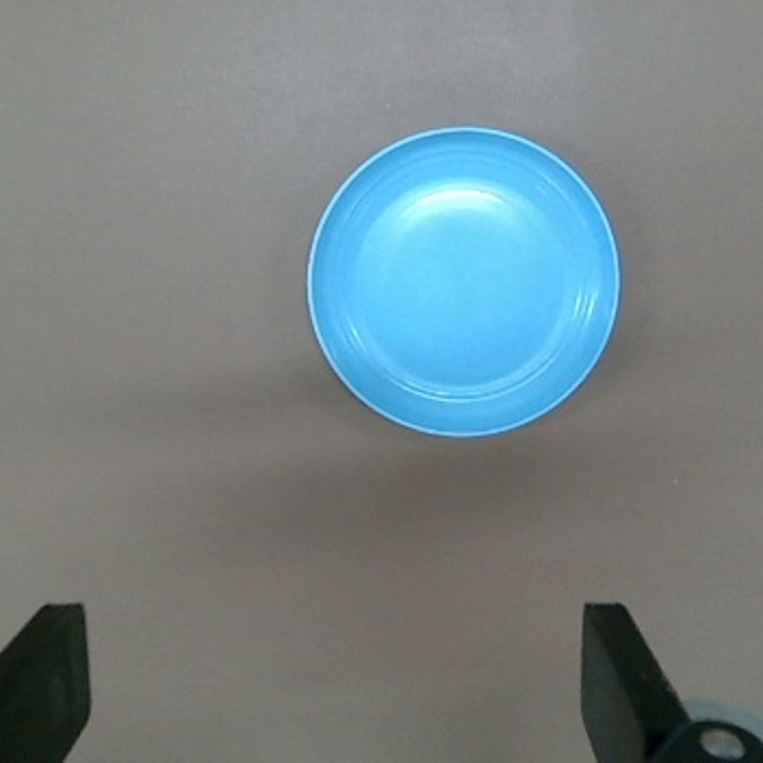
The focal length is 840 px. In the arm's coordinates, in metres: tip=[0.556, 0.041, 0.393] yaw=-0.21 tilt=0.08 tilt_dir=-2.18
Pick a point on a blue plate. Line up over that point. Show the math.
Blue plate: at (464, 280)
Going straight down, the gripper lands at: (393, 301)
Offset right in the image ≈ 0.046 m
Offset up in the image ≈ 0.013 m
Image right, in the arm's axes = (cos(yaw), sin(yaw)) = (cos(-0.21), sin(-0.21)) = (0.978, -0.208)
Image up, in the arm's axes = (-sin(yaw), cos(yaw)) = (0.208, 0.978)
Move = offset right · image right + offset up · image up = 0.046 · (0.978, -0.208) + 0.013 · (0.208, 0.978) = (0.048, 0.003) m
Target = tip + move = (0.556, 0.041) + (0.048, 0.003) = (0.604, 0.044) m
Distance to move = √(0.048² + 0.003²) = 0.048 m
Already lined up (within 0.02 m)? 0.048 ≥ 0.02, so no
